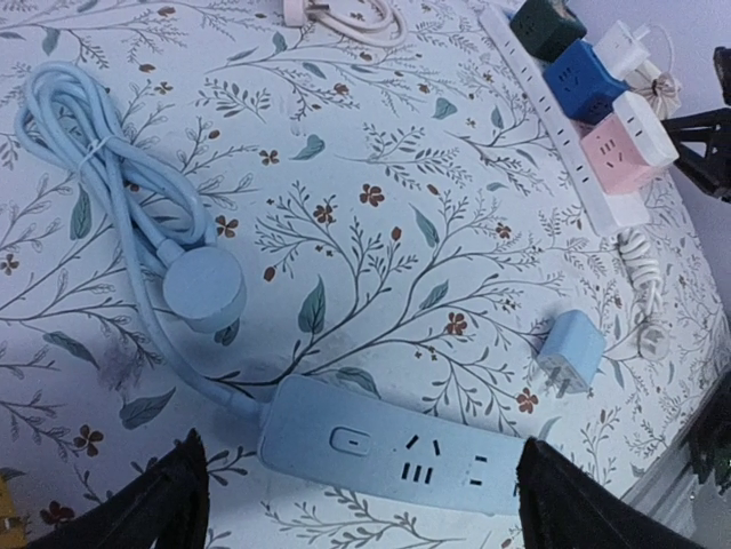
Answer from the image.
If the camera rolled a half turn around its lens axis, which side of the image would the light-blue plug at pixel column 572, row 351 be on, right or left?
Answer:
Left
If the items were listed from top to bottom as they appear in the image, would the white adapter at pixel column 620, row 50 come before the power strip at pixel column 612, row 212?
Answer:
Yes
A sideways reach starts at the white adapter and ends at the socket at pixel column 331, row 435. Which image direction is that, right or left?
Answer:
Left
If the socket were stacked directly on top of the light-blue plug, which way would the socket have to shift sideways in the image: right or left?
Answer:
Right
After turning this image 90 degrees to the right, is the white adapter in the top or bottom half?
Answer:
Bottom
If a sonar at the camera pinged, whose echo would come back last, the power strip or the socket?
Answer:
The power strip
